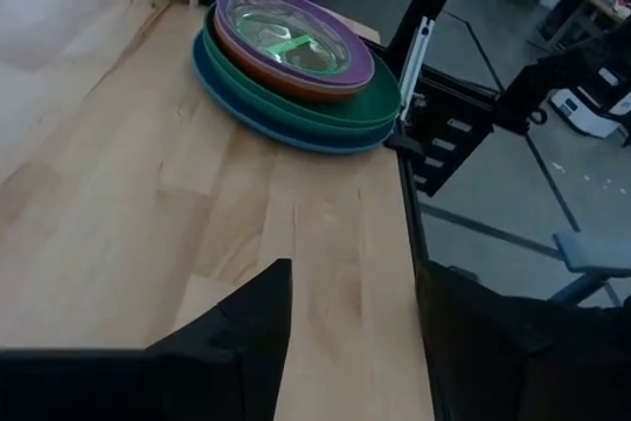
What move in the gripper's own frame would carry the fingertips to the purple plate at x=292, y=36?
=> Left by 4.9cm, then up by 9.9cm, then forward by 38.2cm
In the end effector's frame, where vertically is the green plate at x=367, y=111 compared with the gripper's line of pointing?
=> Up by 1.6cm
How far is the green plate at x=367, y=111 beyond where the jaws currently end, along the gripper axis?
=> 37.6cm
Which way to the green plate at x=367, y=111 from the tool tip, left or right?
=> Right
